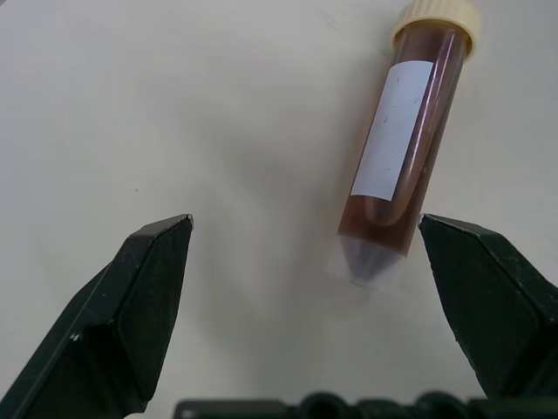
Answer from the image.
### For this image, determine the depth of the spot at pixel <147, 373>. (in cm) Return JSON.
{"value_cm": 7.0}

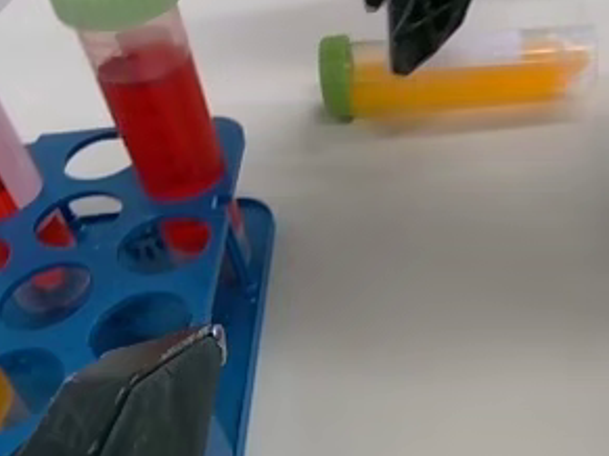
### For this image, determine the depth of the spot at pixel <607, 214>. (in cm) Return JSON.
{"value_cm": 29.4}

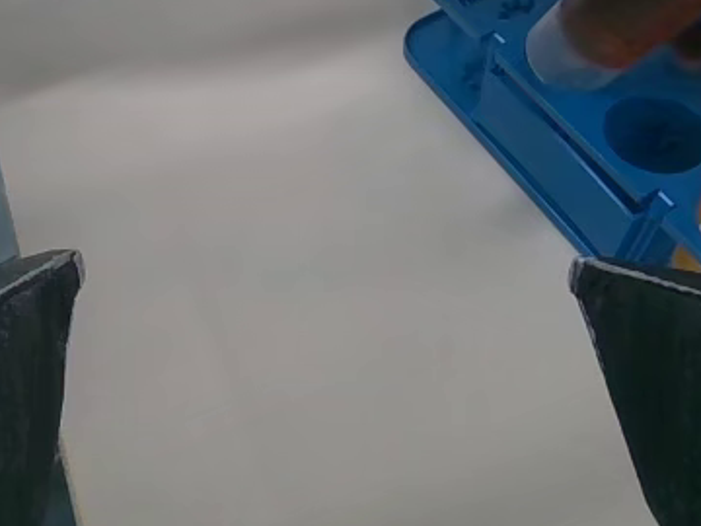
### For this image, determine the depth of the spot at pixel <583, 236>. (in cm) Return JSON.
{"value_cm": 24.8}

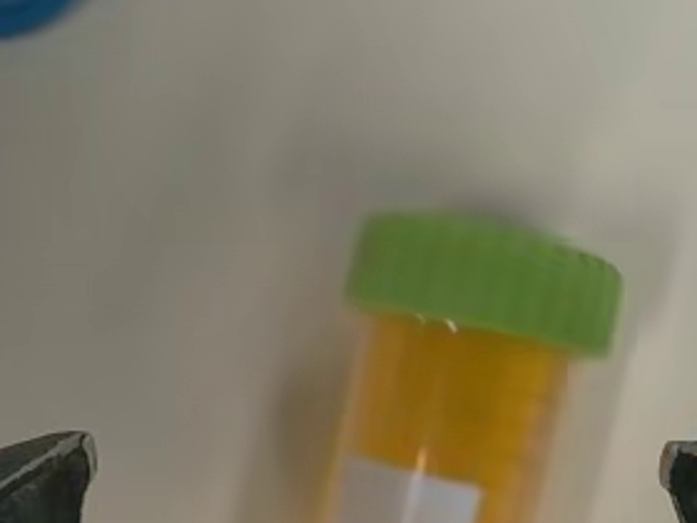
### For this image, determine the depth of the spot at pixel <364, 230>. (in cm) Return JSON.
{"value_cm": 13.9}

